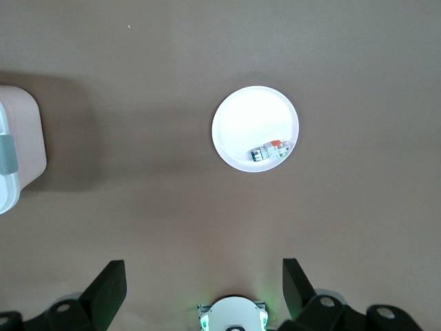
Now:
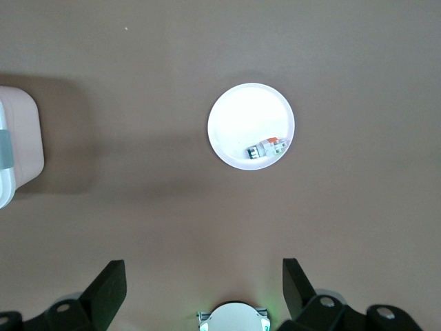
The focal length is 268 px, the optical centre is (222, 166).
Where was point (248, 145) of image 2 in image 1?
[251, 147]
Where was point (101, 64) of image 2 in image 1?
[103, 63]
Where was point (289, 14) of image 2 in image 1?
[297, 15]
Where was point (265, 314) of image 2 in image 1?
[263, 306]
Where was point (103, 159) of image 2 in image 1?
[105, 159]
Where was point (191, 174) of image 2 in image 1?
[194, 174]
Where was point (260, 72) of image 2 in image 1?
[265, 74]
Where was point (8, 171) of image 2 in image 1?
[13, 175]
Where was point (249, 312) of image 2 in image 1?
[248, 306]
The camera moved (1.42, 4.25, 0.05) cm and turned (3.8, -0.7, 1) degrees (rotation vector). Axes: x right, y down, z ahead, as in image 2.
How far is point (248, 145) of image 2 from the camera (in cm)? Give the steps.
In image 1: (251, 147)
Lens distortion: small
Without the rotation = (251, 147) rotated by (-3.8, 0.7, -1) degrees = (254, 164)
Shift in y = 164 - 145 = 19 px
Pixels from centre = 164 - 166 = -2 px
Depth = (focal length * move down - pixels from centre * move ahead) / shift = (268 * 4.25 - (-2) * 0.05) / 19 = (1139 - (-0.1)) / 19 = 1139.1 / 19 = 60.0 cm
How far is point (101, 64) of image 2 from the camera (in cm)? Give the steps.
In image 1: (103, 63)
Lens distortion: small
Without the rotation = (103, 63) rotated by (-3.8, 0.7, -1) degrees = (108, 85)
Shift in y = 85 - 64 = 21 px
Pixels from centre = 85 - 166 = -81 px
Depth = (focal length * move down - pixels from centre * move ahead) / shift = (268 * 4.25 - (-81) * 0.05) / 21 = (1139 - (-4.05)) / 21 = 1143.05 / 21 = 54.4 cm
